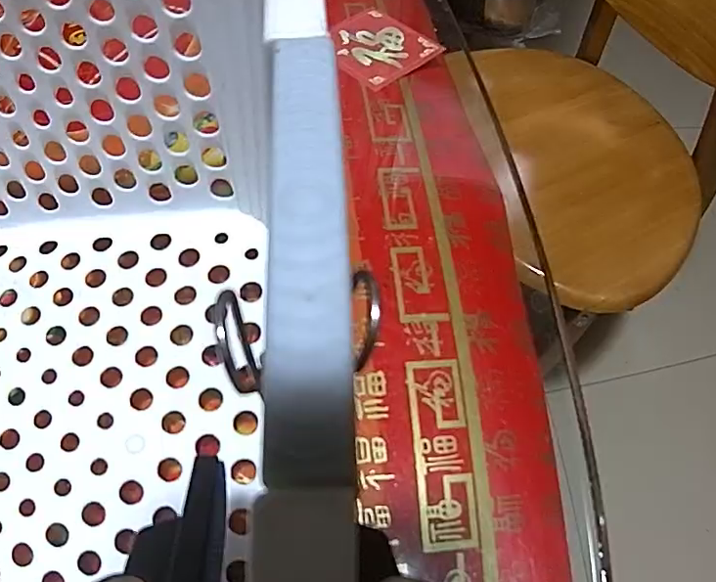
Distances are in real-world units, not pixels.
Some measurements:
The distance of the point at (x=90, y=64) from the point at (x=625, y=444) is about 1039mm.
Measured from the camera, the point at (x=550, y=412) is 198mm away.
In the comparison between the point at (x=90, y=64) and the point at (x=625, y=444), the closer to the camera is the point at (x=90, y=64).
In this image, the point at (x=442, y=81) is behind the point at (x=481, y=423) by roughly 85mm.
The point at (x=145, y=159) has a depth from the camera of 198mm.
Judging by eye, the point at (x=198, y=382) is 186mm from the camera.
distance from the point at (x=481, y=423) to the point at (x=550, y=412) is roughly 26mm
